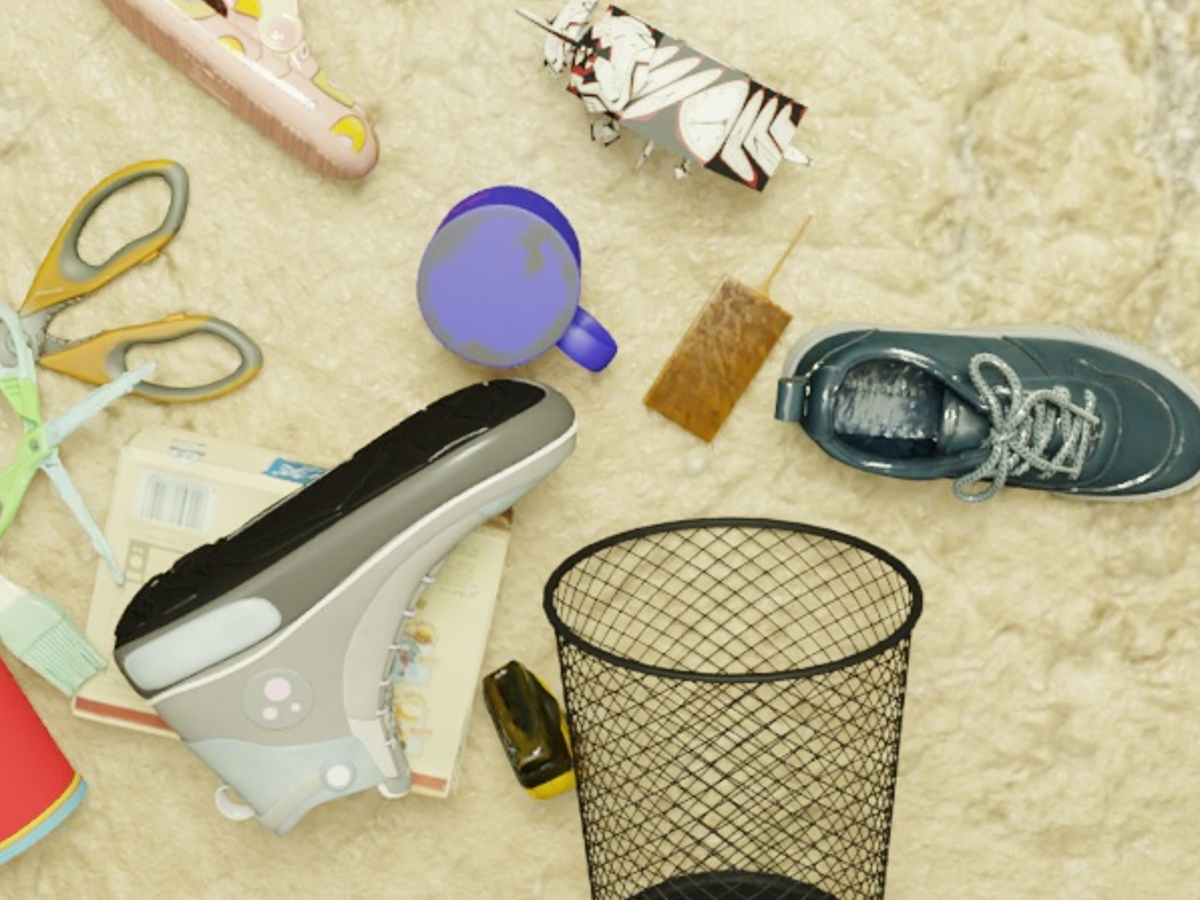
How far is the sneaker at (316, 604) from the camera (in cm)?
90.9
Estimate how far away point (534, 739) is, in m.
0.96
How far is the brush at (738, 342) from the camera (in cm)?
96.3
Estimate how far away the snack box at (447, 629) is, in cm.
97.8
